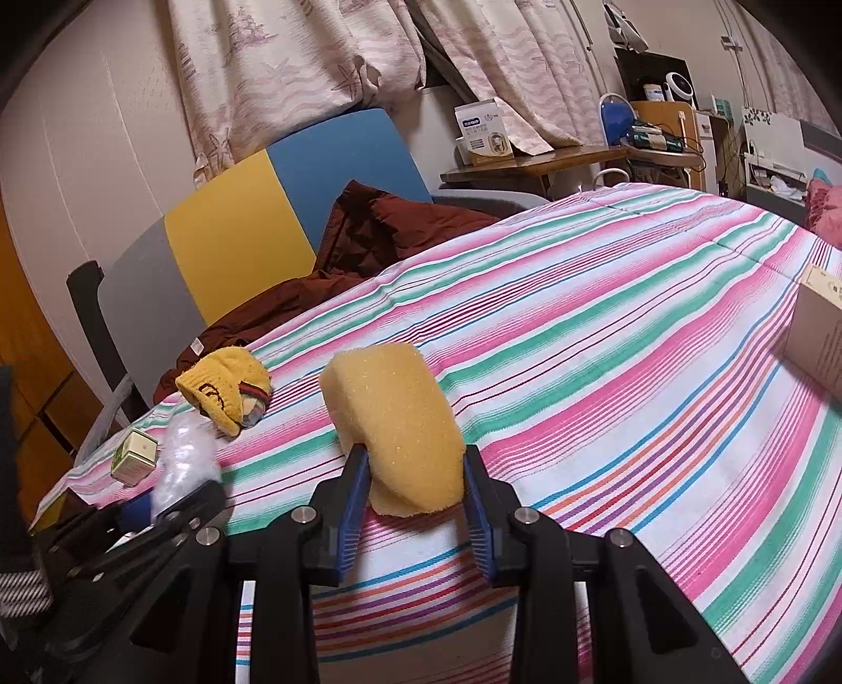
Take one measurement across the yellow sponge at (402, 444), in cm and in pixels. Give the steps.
True size ≈ 6.5 cm
Opposite edges: (364, 348), (430, 512)
Size in pixels = √((430 − 364)² + (512 − 348)²) = 177 px
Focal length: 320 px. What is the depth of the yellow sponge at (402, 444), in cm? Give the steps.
Distance = focal length × true size / size in pixels = 320 × 6.5 / 177 = 11.8 cm
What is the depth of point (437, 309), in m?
0.269
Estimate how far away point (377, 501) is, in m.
0.115
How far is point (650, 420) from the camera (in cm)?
12.0
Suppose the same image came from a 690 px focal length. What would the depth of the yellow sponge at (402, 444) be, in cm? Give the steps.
Distance = focal length × true size / size in pixels = 690 × 6.5 / 177 = 25.3 cm
